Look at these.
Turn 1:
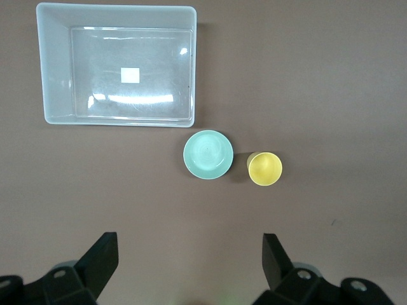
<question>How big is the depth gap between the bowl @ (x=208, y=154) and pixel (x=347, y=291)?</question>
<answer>approximately 54.2 centimetres</answer>
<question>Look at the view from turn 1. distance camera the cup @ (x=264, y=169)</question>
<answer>approximately 59.9 centimetres</answer>
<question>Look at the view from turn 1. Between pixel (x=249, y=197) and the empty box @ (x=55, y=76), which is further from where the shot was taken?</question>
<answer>pixel (x=249, y=197)</answer>
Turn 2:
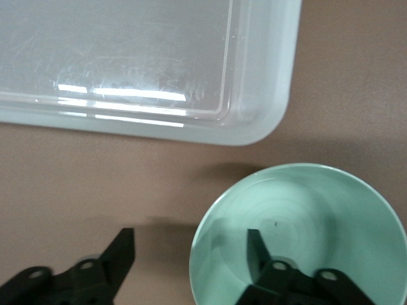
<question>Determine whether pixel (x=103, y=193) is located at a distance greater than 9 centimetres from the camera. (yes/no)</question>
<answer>yes</answer>
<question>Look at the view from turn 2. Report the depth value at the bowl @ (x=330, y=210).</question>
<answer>approximately 17.0 centimetres</answer>
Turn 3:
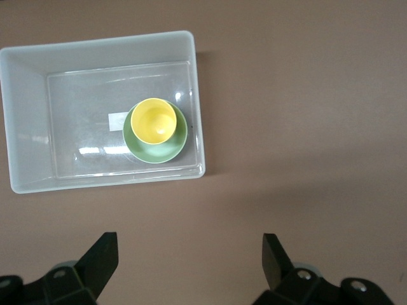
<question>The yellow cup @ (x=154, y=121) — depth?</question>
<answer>approximately 43.9 centimetres</answer>
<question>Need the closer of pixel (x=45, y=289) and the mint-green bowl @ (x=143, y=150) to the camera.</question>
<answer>pixel (x=45, y=289)</answer>
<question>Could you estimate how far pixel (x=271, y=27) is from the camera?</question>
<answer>approximately 49.7 centimetres</answer>
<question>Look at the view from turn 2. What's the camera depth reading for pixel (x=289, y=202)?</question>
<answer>approximately 17.5 centimetres</answer>
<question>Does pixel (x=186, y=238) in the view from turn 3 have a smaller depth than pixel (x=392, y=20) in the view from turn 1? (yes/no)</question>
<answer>yes</answer>
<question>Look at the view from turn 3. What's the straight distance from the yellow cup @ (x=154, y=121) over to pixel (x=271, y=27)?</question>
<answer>approximately 30.5 centimetres</answer>
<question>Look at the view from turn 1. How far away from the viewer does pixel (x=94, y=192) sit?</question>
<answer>approximately 65.0 centimetres</answer>
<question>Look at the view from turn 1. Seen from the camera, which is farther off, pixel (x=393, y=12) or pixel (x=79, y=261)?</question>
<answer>pixel (x=393, y=12)</answer>
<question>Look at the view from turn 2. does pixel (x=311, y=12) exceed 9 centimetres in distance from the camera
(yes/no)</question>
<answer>yes</answer>
